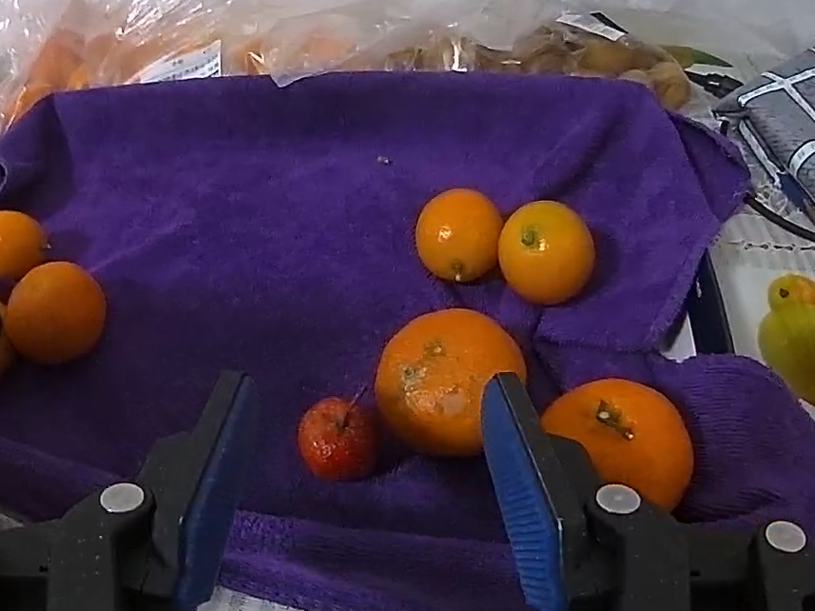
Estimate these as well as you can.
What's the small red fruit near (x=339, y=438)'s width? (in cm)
2.4cm.
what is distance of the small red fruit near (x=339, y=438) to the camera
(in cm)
14.8cm.
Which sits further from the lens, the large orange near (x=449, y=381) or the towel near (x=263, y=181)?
The towel.
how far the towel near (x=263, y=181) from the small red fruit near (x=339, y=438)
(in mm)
145mm.
